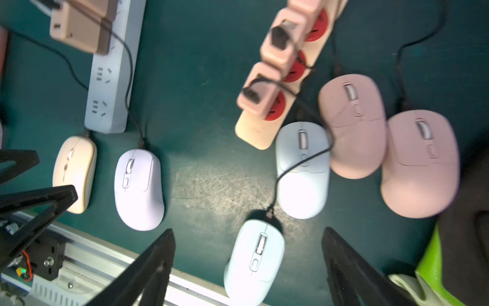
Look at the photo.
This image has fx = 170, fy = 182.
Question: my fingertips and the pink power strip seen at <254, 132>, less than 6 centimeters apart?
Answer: No.

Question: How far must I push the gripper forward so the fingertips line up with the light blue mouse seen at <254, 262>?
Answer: 61 millimeters.

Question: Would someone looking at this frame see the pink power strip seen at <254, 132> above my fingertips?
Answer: Yes.

